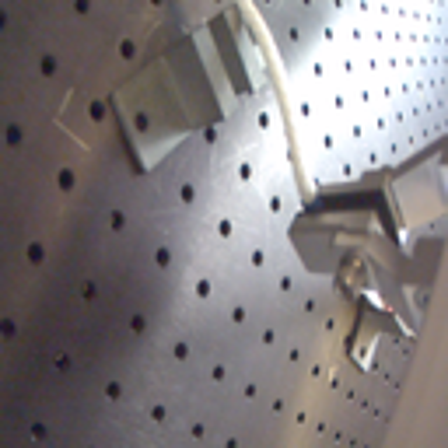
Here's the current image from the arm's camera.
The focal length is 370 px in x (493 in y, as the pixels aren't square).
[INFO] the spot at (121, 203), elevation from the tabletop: 0.0 inches.
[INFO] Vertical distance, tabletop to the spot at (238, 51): 1.1 inches.
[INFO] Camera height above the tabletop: 5.6 inches.
